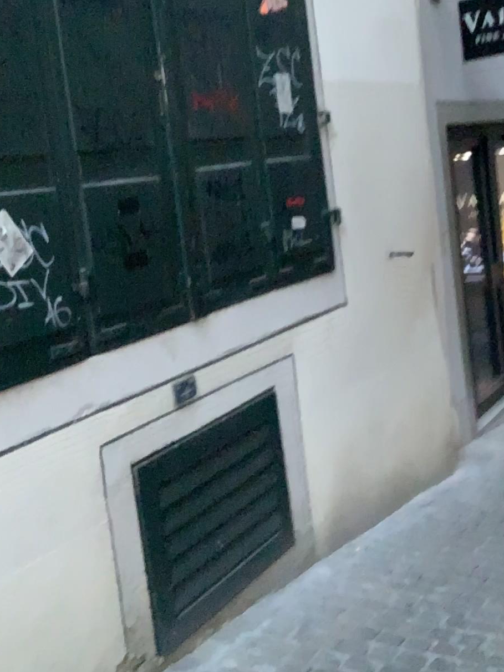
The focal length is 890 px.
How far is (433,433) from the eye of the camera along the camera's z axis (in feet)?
16.0

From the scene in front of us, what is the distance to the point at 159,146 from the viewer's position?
2868mm

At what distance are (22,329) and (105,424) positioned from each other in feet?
1.45

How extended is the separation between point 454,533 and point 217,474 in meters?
1.42

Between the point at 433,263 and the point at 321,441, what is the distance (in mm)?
1576

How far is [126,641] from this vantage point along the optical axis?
273cm

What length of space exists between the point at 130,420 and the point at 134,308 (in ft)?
1.14

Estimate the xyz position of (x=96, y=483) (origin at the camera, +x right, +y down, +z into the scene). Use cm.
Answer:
(-45, 43, 264)

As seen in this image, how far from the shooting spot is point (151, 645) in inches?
112

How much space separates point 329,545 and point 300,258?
123 centimetres

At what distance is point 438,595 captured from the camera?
3.38 meters

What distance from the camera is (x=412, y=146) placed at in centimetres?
463

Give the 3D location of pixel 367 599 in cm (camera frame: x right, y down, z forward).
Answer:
(43, 97, 336)

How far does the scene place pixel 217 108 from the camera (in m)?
3.16

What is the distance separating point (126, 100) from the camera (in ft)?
8.91

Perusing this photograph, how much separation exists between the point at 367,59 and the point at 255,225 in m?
1.30

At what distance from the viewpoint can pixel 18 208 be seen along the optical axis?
235 centimetres

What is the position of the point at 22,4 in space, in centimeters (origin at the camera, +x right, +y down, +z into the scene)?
(-62, -89, 234)
